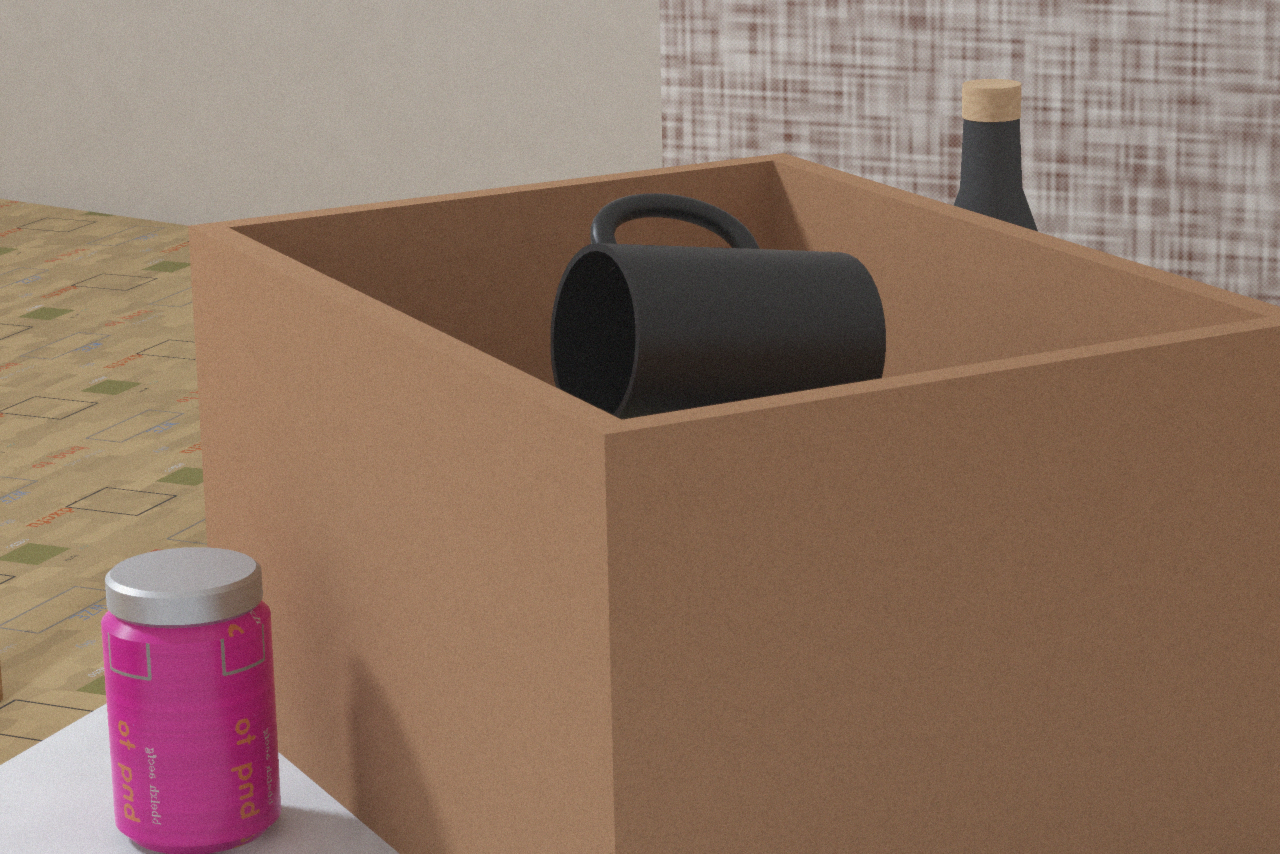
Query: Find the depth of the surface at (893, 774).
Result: 1.19 metres
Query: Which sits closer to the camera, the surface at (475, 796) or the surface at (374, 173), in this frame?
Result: The surface at (475, 796)
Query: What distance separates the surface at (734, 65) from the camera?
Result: 2.00 metres
